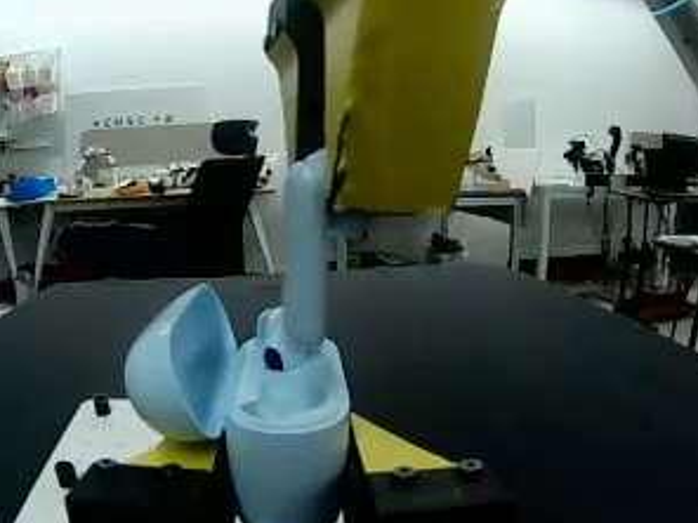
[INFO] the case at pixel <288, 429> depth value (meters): 0.08
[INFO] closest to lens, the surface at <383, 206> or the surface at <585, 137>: surface at <383, 206>
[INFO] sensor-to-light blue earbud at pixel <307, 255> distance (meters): 0.08
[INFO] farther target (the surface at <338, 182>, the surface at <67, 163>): surface at <67, 163>
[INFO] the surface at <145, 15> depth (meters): 2.68
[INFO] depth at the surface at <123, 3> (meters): 2.64
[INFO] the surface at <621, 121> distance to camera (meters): 3.31
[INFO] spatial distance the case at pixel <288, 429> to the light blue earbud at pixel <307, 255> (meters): 0.03
